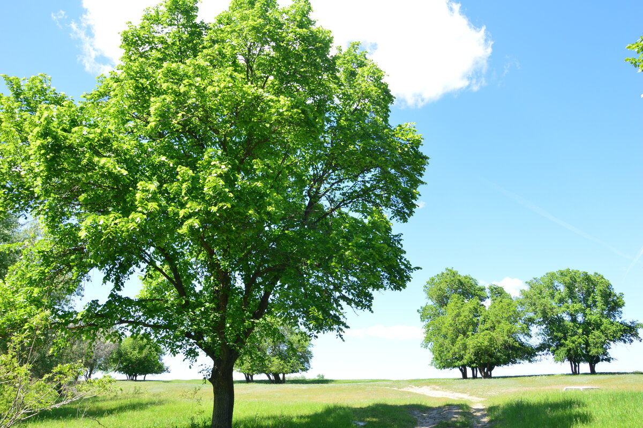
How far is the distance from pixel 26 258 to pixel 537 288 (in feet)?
242

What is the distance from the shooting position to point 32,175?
14602mm

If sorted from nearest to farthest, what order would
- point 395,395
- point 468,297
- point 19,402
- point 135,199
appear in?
point 19,402
point 135,199
point 395,395
point 468,297

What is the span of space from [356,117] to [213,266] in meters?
9.87

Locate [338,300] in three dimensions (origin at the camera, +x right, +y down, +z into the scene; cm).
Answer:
(76, 392, 1725)

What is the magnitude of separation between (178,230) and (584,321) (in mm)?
72178

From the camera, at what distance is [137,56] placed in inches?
725

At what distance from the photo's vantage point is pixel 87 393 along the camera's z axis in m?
11.4

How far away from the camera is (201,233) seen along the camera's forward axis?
14023 millimetres

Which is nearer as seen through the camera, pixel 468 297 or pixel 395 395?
pixel 395 395

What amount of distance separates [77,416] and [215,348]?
44.3 ft

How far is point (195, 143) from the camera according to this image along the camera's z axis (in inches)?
656

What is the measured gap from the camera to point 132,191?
14.2 metres

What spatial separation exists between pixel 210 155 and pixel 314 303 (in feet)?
23.1

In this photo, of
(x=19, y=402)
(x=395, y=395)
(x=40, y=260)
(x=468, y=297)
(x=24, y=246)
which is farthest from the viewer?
(x=468, y=297)

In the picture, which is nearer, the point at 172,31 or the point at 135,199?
the point at 135,199

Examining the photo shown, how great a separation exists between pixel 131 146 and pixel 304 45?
8.92 meters

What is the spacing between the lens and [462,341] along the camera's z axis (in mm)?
58469

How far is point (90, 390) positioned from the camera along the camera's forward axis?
11.2 meters

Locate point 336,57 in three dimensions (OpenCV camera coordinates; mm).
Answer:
(792, -8396, 20484)

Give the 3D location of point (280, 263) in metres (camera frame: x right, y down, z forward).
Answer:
(-1.75, 2.10, 16.30)

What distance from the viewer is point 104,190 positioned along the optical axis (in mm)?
14719

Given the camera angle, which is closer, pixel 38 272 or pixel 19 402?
pixel 19 402
